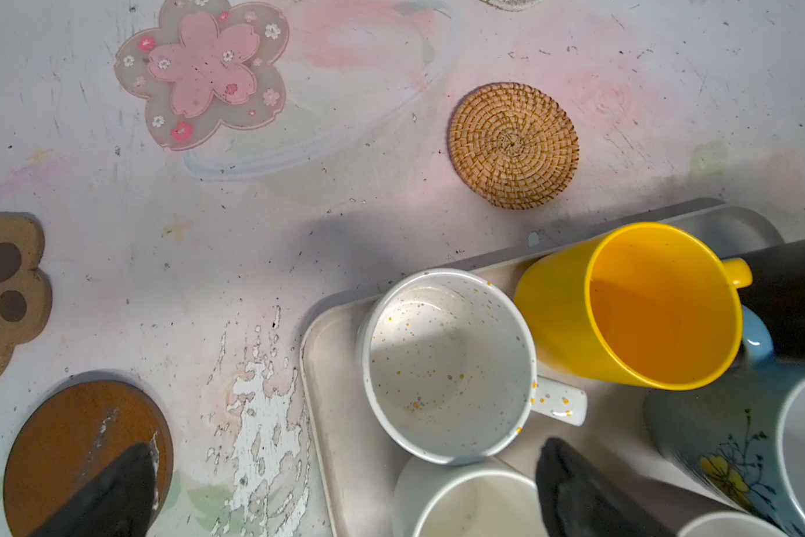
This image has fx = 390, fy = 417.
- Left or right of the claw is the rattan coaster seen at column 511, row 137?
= right
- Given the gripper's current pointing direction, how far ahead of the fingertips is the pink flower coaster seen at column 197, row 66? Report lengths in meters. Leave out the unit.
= 0.303
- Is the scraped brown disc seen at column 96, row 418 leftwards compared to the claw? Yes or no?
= Yes.
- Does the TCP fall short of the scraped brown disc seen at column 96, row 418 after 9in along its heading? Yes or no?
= No.
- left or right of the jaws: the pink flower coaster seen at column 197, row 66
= left
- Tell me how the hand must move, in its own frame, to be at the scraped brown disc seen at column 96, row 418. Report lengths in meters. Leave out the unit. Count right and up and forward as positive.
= [-0.173, -0.149, 0.122]
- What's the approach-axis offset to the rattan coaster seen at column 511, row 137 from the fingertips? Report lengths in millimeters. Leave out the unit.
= 261
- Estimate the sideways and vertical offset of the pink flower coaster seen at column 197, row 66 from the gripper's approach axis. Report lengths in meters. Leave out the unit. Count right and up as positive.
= [-0.132, 0.045]
